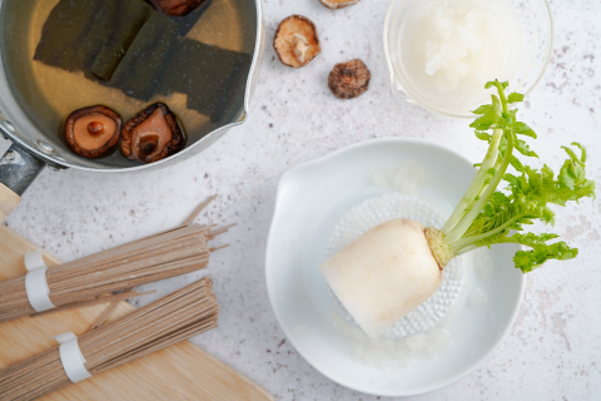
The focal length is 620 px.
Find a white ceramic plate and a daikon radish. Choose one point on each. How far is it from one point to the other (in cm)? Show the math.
White ceramic plate: pixel (313, 298), depth ≈ 52.0 cm
Daikon radish: pixel (472, 226), depth ≈ 45.2 cm
Offset in the image plane ≈ 13.0 cm
Depth offset = 52.0 − 45.2 = 6.8 cm
Distance = √(offset in the image plane² + depth offset²) = √(13.0² + 6.8²) = 14.7 cm
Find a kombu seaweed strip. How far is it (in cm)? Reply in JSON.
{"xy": [205, 77], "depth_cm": 48.2}
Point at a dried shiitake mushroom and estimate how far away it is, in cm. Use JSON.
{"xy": [152, 134], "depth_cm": 47.6}
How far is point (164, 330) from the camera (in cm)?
51.1
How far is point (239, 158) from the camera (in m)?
0.54
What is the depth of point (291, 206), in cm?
51.5
